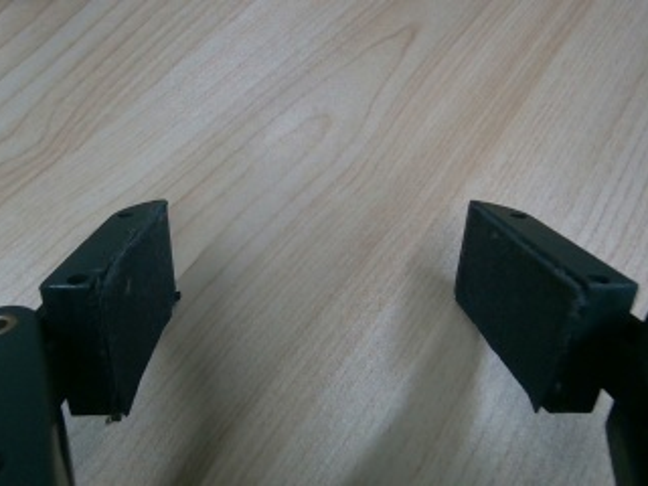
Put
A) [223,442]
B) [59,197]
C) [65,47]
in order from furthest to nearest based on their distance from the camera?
[65,47] → [59,197] → [223,442]

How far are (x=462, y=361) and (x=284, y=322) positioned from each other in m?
0.041

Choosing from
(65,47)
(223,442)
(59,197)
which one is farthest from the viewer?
(65,47)

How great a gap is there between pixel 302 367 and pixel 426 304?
1.29 inches

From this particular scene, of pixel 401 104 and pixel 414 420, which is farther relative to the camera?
pixel 401 104

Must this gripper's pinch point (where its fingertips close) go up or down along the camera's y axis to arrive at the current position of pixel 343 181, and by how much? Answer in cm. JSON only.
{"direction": "up", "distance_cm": 1.9}

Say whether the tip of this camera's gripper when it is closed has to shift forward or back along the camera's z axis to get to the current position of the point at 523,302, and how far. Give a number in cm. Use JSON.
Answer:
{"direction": "back", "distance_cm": 3.5}

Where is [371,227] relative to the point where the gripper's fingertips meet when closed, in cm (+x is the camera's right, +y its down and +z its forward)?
(1.1, -0.6, 0.2)

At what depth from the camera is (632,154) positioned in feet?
0.430

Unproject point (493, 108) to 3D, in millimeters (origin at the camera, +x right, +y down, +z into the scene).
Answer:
(50, -40, 135)

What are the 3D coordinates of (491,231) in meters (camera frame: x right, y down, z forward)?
(0.031, -0.002, 0.085)

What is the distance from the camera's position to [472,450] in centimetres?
9.3

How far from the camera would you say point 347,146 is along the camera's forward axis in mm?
124

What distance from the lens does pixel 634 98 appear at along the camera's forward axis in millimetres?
141

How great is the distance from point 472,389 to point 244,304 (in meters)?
0.054

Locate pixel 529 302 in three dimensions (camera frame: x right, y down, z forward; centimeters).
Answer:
(3.4, 1.0, 7.6)

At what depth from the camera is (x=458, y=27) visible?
0.490 feet

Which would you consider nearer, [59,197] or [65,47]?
[59,197]

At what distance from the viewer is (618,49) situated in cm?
15.0

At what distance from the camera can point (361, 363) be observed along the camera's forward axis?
9.9 cm

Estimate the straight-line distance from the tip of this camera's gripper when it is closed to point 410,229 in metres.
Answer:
0.022

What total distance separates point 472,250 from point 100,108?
0.109 m

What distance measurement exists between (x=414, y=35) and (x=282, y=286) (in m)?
0.097

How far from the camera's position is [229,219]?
112mm

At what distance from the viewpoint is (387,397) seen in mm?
96

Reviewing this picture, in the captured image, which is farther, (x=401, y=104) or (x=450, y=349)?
(x=401, y=104)
